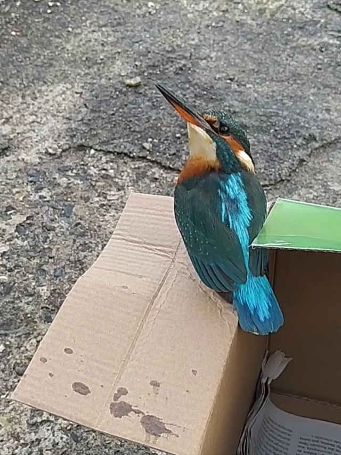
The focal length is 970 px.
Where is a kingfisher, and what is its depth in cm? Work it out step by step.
Location: (224, 214)
Edge pixels: (162, 86), (256, 333)
Span in the image = sqrt((256 - 162)^2 + (333 - 86)^2) = 264 px
Actual span: about 15.5 cm
Distance from the camera = focal length * actual span / span in the image = 970 * 15.5 / 264 = 57.0 cm
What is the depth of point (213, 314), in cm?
51.4
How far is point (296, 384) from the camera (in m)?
0.654
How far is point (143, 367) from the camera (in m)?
0.483
